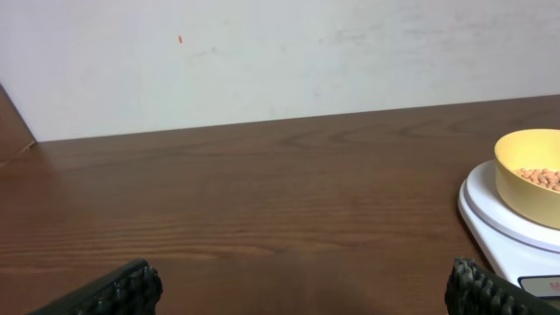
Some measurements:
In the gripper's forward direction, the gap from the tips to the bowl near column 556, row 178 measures 19.5 cm.
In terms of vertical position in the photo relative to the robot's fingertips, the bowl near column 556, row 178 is further up.
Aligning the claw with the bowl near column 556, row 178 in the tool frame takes 24.6 cm to the right and 6.6 cm down.
